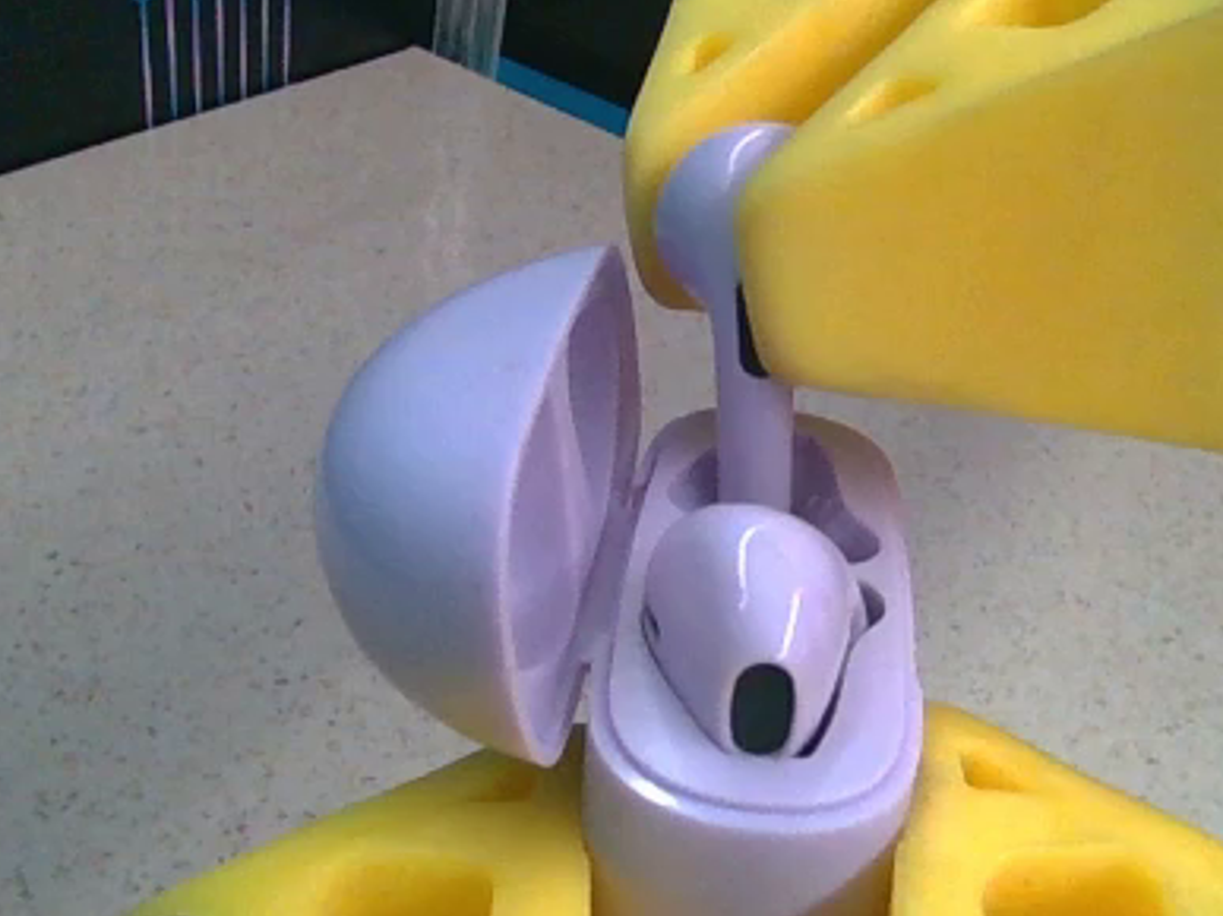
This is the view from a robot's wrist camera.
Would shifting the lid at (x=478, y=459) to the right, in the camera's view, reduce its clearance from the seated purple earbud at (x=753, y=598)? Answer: yes
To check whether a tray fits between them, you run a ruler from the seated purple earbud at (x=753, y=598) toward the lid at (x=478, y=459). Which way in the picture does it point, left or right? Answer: left
